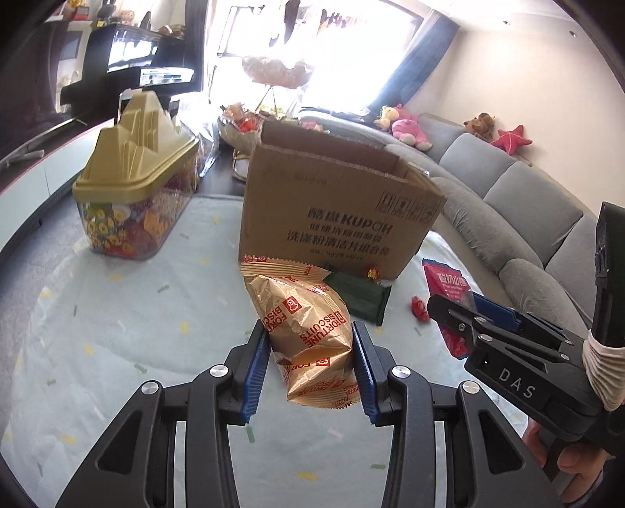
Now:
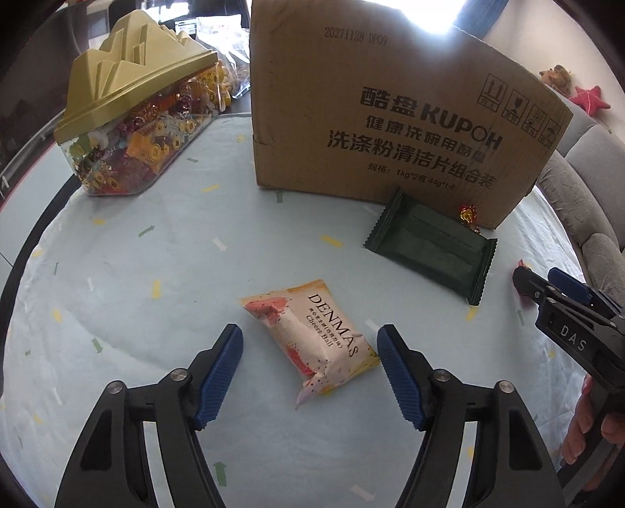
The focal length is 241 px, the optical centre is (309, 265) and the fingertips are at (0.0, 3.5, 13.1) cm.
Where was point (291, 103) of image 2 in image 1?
[267, 216]
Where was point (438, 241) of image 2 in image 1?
[353, 292]
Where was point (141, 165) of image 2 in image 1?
[147, 236]
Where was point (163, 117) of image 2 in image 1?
[165, 199]
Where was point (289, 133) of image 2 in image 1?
[264, 232]
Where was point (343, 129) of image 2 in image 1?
[296, 230]
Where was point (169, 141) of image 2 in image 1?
[167, 219]
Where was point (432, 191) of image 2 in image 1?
[348, 262]
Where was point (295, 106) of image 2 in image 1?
[270, 218]
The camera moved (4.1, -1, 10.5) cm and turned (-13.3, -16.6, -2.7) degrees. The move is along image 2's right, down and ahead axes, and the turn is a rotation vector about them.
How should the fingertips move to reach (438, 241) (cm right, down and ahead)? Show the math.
Same point in image 1: (353, 292)
Lens distortion: too large to triangulate
Depth by eye ≈ 14.6 cm
Right of the camera ≈ 8.7 cm
Down from the camera ≈ -1.7 cm
From the fingertips = (right, down, depth) − fingertips = (8.7, -1.7, 14.6) − (0.0, 3.5, 13.1) = (8.7, -5.2, 1.5) cm
Is that point where the fingertips would close? no
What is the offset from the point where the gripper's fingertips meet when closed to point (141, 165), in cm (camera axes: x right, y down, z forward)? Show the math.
Same point in image 1: (147, 236)
Lens distortion: too large to triangulate
Depth by eye ≈ 16.6 cm
Right of the camera ≈ -15.3 cm
Down from the camera ≈ -9.1 cm
From the fingertips = (right, down, depth) − fingertips = (-15.3, -9.1, 16.6) − (0.0, 3.5, 13.1) = (-15.3, -12.6, 3.5) cm
Is that point where the fingertips would close? no
